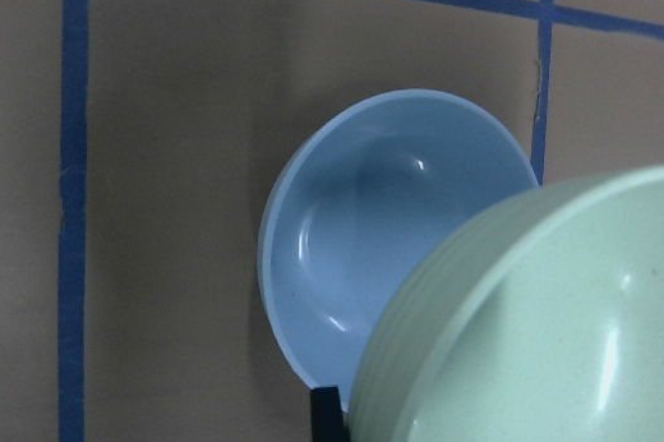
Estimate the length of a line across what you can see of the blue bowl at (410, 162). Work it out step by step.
Actual span ~ 12.5 cm
Opposite edges: (274, 334), (472, 103)
Span in the image = sqrt((472 - 274)**2 + (334 - 103)**2) = 304 px
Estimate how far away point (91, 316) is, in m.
0.248
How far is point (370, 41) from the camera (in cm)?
28.5
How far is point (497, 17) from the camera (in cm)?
31.3
